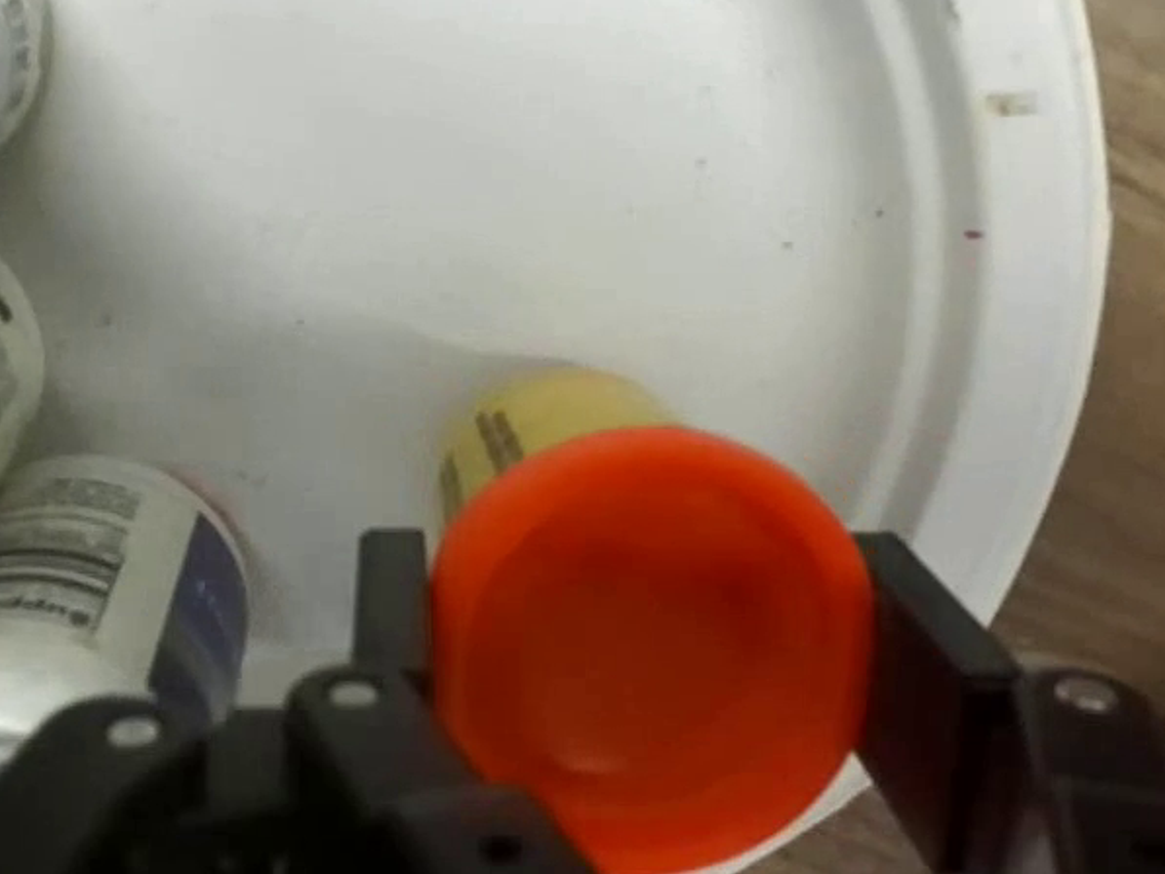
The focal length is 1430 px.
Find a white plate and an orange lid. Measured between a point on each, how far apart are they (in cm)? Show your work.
White plate: at (570, 20), depth ≈ 18.5 cm
Orange lid: at (648, 654), depth ≈ 15.4 cm
Gap in the image plane ≈ 7.7 cm
Depth gap = 18.5 - 15.4 = 3.1 cm
Distance = √(gap in the image plane² + depth gap²) = √(7.7² + 3.1²) = 8.3 cm
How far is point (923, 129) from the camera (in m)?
0.179
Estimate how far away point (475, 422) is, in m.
0.200
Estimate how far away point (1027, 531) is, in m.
0.192
